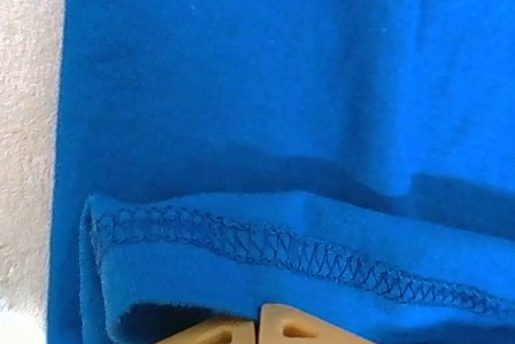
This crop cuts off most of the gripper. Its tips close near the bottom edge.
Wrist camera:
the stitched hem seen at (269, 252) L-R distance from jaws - right 0.1 inches
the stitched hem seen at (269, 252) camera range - 3.8 inches
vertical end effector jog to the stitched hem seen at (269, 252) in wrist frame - up 0.4 inches
